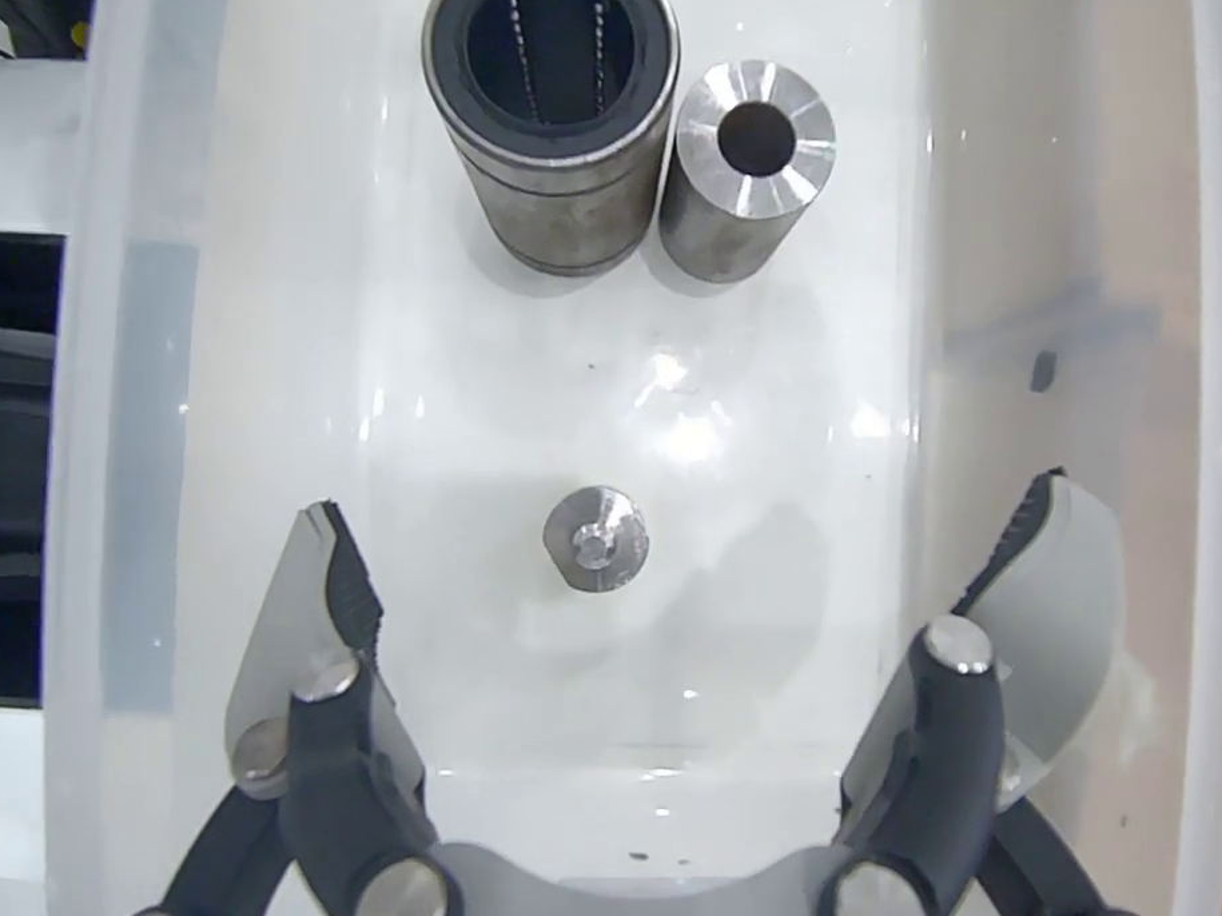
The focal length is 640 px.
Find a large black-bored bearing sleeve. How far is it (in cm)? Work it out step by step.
Pixel: (557, 154)
Edges: (454, 145), (679, 47)
Span in pixels = sqrt((679 - 454)^2 + (145 - 47)^2) = 245 px
Physical span ≈ 5.0 cm
Distance from the camera = focal length * physical span / span in pixels = 640 * 5.0 / 245 = 13.1 cm
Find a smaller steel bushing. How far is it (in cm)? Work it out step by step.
Pixel: (749, 170)
Edges: (670, 159), (824, 186)
Span in pixels = sqrt((824 - 670)^2 + (186 - 159)^2) = 156 px
Physical span ≈ 3.7 cm
Distance from the camera = focal length * physical span / span in pixels = 640 * 3.7 / 156 = 15.2 cm
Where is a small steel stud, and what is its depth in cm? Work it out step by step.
Pixel: (597, 541)
Edges: (570, 494), (624, 584)
Span in pixels = sqrt((624 - 570)^2 + (584 - 494)^2) = 105 px
Physical span ≈ 2.5 cm
Distance from the camera = focal length * physical span / span in pixels = 640 * 2.5 / 105 = 15.2 cm
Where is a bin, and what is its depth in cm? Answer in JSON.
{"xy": [1202, 195], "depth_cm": 10.9}
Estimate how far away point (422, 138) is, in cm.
19.1
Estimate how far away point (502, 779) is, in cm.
19.5
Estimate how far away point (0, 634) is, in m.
0.442
